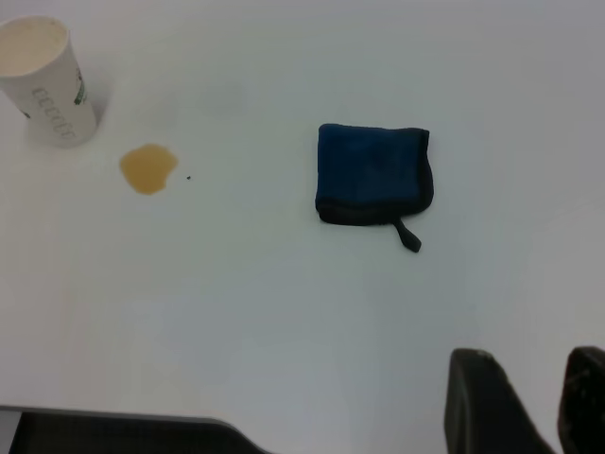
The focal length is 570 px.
**Question:** I want to know how far the rag near <371, 172> is from the camera. Use meters. Use a full sentence.
**Answer:** The distance between the lens and the rag near <371, 172> is 0.570 metres.

**Question:** I want to know how far point <492, 351> is from the camera. Use meters. Use a full sentence.
**Answer:** The distance between the lens and point <492, 351> is 0.485 metres.

**Question:** I want to know how far point <349, 47> is from the camera. Use meters. Use a full sentence.
**Answer:** The distance between the lens and point <349, 47> is 0.695 metres.

**Question:** I want to know how far point <418, 183> is from the camera. Use meters. Use a full sentence.
**Answer:** The distance between the lens and point <418, 183> is 0.564 metres.

**Question:** I want to know how far point <25, 304> is from the camera. Use meters. Use a full sentence.
**Answer:** The distance between the lens and point <25, 304> is 0.536 metres.

